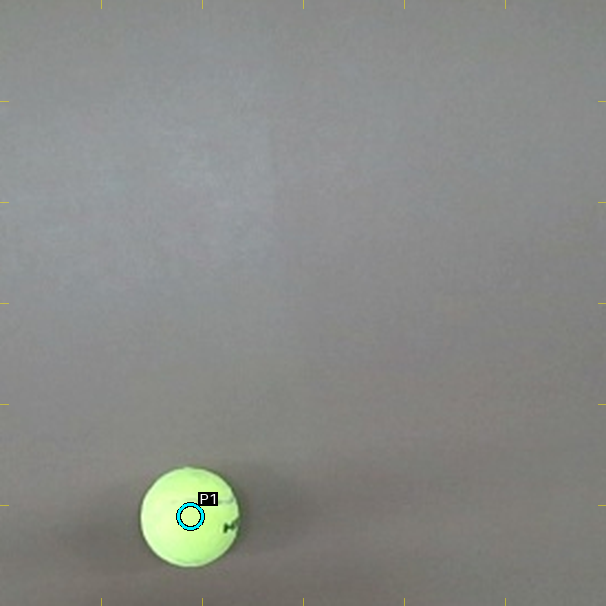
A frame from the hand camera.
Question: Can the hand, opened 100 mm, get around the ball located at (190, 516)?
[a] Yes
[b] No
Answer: [a]

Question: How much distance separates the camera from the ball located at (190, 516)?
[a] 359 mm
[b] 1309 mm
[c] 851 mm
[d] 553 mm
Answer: [d]

